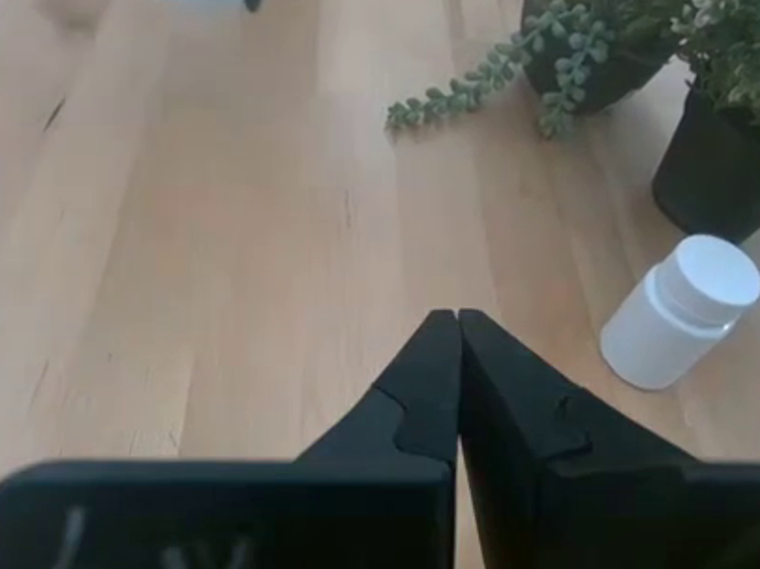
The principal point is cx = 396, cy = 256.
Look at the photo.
**The camera defines the axes x forward, y right, z down. What's the position of the white bottle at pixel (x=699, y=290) relative to it in millimetres?**
[238, 119, 14]

